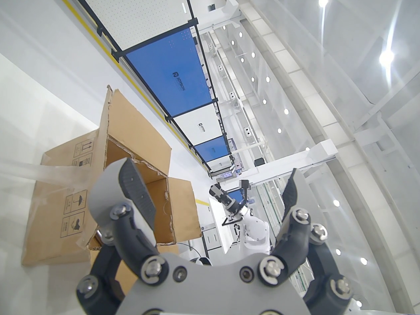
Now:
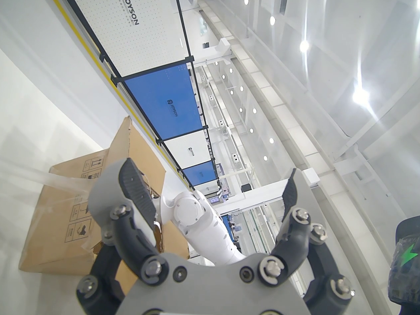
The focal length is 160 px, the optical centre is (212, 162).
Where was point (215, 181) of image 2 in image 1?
[228, 156]
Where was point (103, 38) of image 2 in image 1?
[98, 8]
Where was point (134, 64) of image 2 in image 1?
[133, 34]
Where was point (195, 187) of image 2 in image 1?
[208, 163]
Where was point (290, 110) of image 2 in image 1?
[307, 76]
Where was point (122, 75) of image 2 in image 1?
[123, 48]
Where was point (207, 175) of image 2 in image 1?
[219, 150]
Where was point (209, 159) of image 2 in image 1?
[220, 134]
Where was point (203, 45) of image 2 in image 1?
[208, 7]
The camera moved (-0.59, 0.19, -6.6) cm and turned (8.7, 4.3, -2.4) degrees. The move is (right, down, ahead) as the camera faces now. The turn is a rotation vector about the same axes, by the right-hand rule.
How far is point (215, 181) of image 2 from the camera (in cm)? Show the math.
Same point in image 1: (228, 156)
Lens distortion: small
Corrected for the turn = (228, 156) rotated by (-8.7, -4.3, 2.4) degrees = (216, 181)
Disparity in x = 216 - 215 = 1 px, too small to triangulate
Depth by eye ≈ 525.1 cm
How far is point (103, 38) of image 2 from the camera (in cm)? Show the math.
Same point in image 1: (98, 8)
Lens distortion: too large to triangulate
Depth by eye ≈ 175.3 cm
